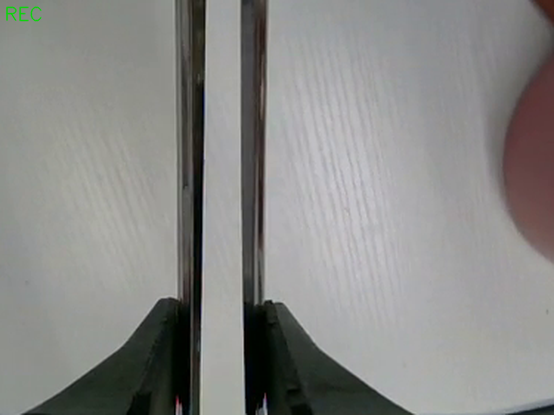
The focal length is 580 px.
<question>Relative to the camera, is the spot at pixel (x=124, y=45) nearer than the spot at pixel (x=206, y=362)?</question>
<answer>Yes</answer>
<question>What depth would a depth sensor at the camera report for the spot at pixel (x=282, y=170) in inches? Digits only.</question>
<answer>12.1</answer>
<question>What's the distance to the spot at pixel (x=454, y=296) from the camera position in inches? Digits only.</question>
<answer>13.1</answer>
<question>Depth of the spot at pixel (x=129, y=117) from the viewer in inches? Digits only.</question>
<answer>11.6</answer>
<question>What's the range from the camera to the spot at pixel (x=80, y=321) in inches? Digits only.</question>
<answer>12.5</answer>
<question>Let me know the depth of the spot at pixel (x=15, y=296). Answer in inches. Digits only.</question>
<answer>12.3</answer>
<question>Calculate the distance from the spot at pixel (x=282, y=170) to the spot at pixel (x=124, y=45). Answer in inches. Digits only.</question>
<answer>4.0</answer>
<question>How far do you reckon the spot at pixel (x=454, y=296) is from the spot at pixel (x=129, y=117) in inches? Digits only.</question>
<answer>8.1</answer>
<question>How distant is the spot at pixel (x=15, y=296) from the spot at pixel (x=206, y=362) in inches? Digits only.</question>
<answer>4.5</answer>
